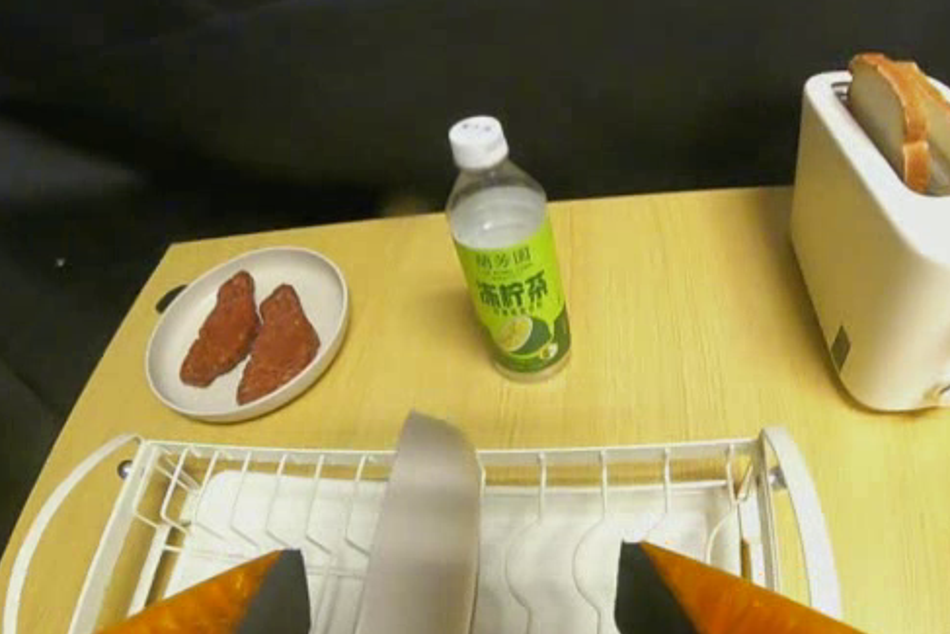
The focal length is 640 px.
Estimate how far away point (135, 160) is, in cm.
64.6
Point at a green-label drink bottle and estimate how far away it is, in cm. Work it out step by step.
Location: (494, 203)
Edges: (458, 257), (550, 239)
Apparent span = √((550 - 458)² + (257 - 239)²) = 94 px
Real span ≈ 5.5 cm
Depth = focal length · real span / apparent span = 640 · 5.5 / 94 = 37.4 cm
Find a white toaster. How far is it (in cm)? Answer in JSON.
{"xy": [927, 266], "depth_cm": 26.4}
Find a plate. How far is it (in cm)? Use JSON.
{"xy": [295, 266], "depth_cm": 59.8}
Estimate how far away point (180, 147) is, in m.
0.631
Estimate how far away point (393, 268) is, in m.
0.594
